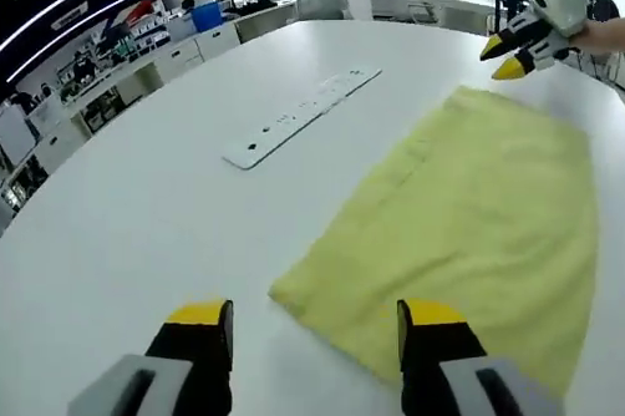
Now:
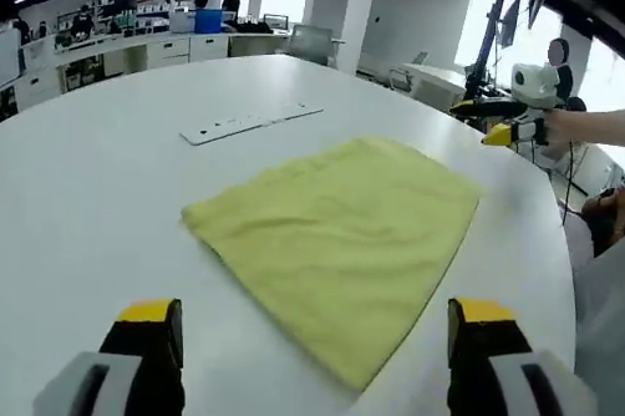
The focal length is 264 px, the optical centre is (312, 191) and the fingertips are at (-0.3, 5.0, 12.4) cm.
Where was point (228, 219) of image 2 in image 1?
[345, 290]
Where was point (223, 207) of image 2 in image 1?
[329, 271]
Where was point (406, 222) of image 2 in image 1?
[547, 211]
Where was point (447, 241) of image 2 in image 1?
[588, 221]
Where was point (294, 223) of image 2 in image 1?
[435, 268]
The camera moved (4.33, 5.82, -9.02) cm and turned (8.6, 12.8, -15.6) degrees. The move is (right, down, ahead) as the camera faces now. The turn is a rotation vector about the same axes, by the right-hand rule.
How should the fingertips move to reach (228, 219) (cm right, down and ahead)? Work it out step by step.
In image 1: (345, 290)
Lens distortion: small
Corrected for the turn = (345, 290) rotated by (-8.6, -12.8, 15.6) degrees = (251, 337)
Shift in y = 337 - 219 = 118 px
Pixels from centre = 337 - 191 = 146 px
Depth = (focal length * move down - pixels from centre * move ahead) / shift = (264 * 5.82 - 146 * (-9.02)) / 118 = (1536.48 - (-1316.92)) / 118 = 2853.4 / 118 = 24.2 cm
Right of the camera: about -8.0 cm
Down from the camera: about 2.7 cm
Offset = (right, down, depth) - fingertips = (-8.0, 2.7, 24.2) - (-0.3, 5.0, 12.4) = (-7.7, -2.3, 11.8) cm
Between the fingers? no
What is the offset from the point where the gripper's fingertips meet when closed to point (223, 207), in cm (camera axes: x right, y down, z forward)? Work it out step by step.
In image 1: (329, 271)
Lens distortion: small
Corrected for the turn = (329, 271) rotated by (-8.6, -12.8, 15.6) degrees = (240, 312)
Shift in y = 312 - 207 = 105 px
Pixels from centre = 312 - 191 = 121 px
Depth = (focal length * move down - pixels from centre * move ahead) / shift = (264 * 5.82 - 121 * (-9.02)) / 105 = (1536.48 - (-1091.42)) / 105 = 2627.9 / 105 = 25.0 cm
Right of the camera: about -8.8 cm
Down from the camera: about 1.5 cm
Offset = (right, down, depth) - fingertips = (-8.8, 1.5, 25.0) - (-0.3, 5.0, 12.4) = (-8.5, -3.5, 12.6) cm
Between the fingers? no
